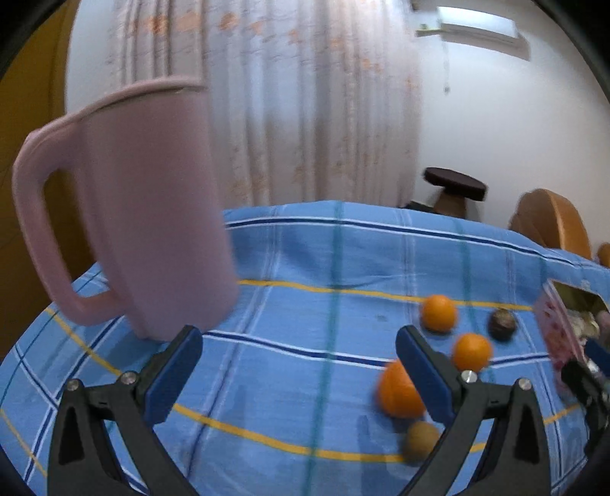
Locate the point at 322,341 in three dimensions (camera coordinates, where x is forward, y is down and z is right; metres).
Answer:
(0.188, 0.068, 0.021)

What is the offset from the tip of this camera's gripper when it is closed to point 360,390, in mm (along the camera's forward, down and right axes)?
(17, 60, 46)

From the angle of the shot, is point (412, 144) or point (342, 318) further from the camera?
point (412, 144)

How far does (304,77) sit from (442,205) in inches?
59.12

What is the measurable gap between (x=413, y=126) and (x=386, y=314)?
2270 millimetres

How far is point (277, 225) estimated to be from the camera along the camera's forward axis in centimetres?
27.5

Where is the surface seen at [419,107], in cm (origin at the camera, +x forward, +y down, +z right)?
(168.4, -149.9, 118.6)

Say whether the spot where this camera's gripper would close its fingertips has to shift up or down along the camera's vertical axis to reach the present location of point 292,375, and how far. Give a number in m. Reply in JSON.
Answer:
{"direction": "down", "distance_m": 0.051}

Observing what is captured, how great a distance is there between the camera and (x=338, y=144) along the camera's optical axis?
1.10 metres

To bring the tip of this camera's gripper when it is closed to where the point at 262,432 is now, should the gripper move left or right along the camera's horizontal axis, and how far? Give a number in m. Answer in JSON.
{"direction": "left", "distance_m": 0.023}

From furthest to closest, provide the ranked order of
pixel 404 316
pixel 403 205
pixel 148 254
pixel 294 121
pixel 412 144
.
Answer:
pixel 403 205 > pixel 412 144 > pixel 294 121 > pixel 404 316 > pixel 148 254

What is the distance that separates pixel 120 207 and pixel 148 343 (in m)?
0.13

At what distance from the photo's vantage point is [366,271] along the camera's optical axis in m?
0.24

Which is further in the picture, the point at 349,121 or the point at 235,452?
the point at 349,121

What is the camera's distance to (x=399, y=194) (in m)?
2.03

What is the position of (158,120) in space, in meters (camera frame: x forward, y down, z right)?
(0.108, -0.089, -0.088)

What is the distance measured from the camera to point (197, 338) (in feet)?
0.33

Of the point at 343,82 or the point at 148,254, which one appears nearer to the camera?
the point at 148,254

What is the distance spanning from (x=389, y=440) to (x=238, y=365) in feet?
0.42

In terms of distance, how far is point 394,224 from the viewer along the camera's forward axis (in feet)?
0.82

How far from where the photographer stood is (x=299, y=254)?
262mm

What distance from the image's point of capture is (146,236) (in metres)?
0.14

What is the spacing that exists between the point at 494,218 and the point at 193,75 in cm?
266.1

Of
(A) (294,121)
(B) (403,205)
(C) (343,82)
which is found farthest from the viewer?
(B) (403,205)

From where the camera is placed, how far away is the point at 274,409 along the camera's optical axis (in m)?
0.14

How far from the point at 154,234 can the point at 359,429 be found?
0.637ft

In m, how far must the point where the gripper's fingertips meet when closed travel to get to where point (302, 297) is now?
0.10
